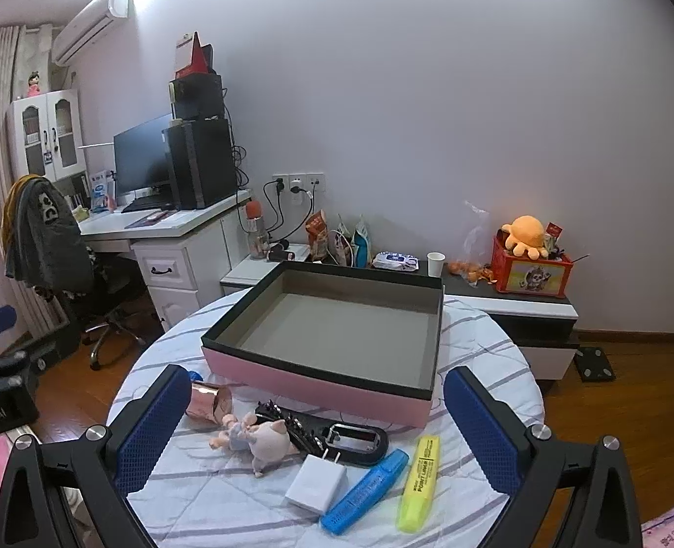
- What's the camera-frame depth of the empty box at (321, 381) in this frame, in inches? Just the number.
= 11.8
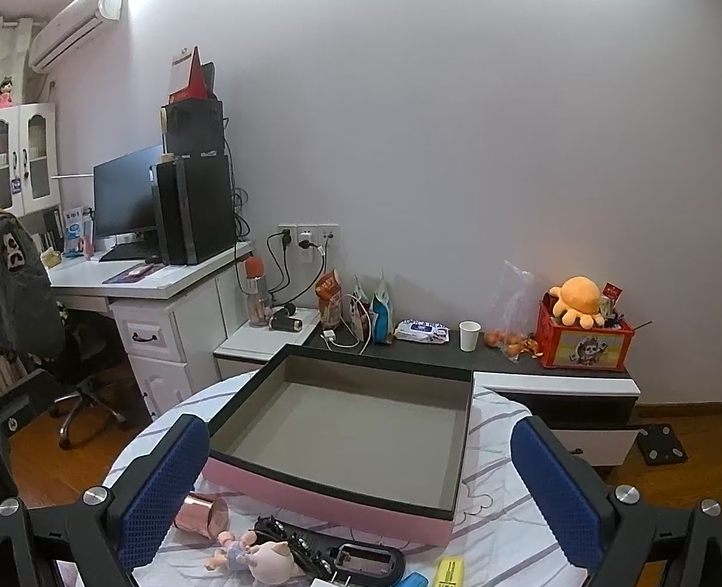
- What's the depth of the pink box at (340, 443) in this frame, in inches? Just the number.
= 16.3
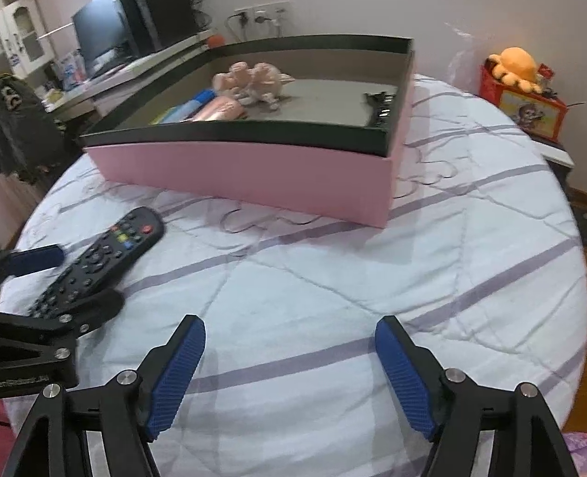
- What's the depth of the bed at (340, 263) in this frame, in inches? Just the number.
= 5.6
